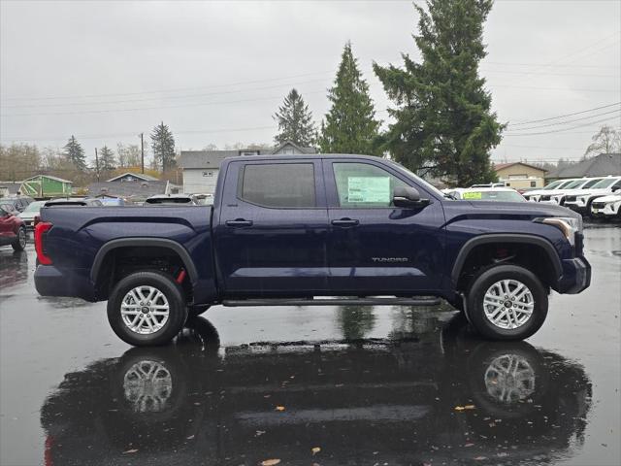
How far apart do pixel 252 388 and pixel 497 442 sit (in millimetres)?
1995

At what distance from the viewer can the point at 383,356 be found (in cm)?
554

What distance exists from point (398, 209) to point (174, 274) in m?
2.54

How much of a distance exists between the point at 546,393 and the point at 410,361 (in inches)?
50.3

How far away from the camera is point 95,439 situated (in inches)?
151

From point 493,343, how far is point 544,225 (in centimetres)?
131

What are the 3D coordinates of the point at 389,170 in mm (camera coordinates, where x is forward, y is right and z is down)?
(5980, 835, -661)

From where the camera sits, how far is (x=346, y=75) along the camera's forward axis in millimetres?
45125

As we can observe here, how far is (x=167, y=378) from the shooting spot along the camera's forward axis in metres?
5.04

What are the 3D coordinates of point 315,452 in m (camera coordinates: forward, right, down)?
(3.56, 0.03, 1.38)

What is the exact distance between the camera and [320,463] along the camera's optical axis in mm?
3418

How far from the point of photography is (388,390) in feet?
15.1

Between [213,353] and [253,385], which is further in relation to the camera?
[213,353]

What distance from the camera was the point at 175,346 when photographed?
6.07 metres

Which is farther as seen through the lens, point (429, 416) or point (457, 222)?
point (457, 222)

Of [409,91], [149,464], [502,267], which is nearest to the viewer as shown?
[149,464]

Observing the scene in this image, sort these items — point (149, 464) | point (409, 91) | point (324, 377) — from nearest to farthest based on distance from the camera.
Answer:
point (149, 464)
point (324, 377)
point (409, 91)

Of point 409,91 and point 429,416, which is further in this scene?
point 409,91

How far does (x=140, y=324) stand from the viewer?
594cm

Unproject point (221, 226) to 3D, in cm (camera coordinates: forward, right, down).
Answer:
(580, -91, -6)

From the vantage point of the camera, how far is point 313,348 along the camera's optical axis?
584 centimetres

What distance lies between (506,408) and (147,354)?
3471 millimetres

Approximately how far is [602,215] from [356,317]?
61.8 feet
